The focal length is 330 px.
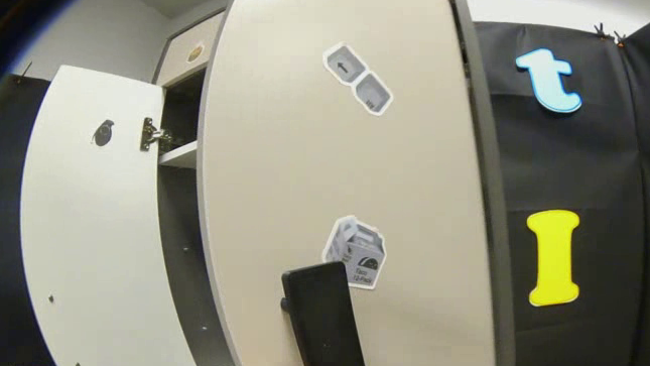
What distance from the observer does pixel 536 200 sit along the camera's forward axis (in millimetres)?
791

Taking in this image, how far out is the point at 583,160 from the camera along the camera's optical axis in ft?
2.478

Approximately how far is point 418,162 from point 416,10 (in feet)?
0.669

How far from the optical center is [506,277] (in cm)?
26.9

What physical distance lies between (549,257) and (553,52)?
82.3 centimetres

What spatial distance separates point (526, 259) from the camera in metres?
0.769

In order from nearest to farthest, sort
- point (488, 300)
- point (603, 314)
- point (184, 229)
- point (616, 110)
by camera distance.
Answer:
point (488, 300) → point (184, 229) → point (603, 314) → point (616, 110)

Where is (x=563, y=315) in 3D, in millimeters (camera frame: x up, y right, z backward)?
(-439, 705, -693)

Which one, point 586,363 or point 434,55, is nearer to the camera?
point 434,55

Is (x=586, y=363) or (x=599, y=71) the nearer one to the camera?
(x=586, y=363)

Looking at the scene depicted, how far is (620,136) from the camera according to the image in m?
0.716

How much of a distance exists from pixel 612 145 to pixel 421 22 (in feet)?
2.942

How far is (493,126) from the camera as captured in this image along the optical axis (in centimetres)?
29.7

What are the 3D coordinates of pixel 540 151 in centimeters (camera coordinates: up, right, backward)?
(13.7, 62.6, -81.0)

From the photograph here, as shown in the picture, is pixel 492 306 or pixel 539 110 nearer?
pixel 492 306

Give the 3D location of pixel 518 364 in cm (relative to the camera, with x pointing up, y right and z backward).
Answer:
(-62.3, 55.9, -69.8)

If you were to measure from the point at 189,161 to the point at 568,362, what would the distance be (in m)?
1.214

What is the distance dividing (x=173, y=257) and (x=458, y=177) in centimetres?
48.1

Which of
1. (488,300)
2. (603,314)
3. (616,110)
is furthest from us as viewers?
(616,110)

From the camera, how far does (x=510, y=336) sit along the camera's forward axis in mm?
258

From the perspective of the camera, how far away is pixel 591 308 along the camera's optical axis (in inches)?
26.14

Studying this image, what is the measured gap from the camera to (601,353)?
0.611m

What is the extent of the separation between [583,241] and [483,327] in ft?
2.490
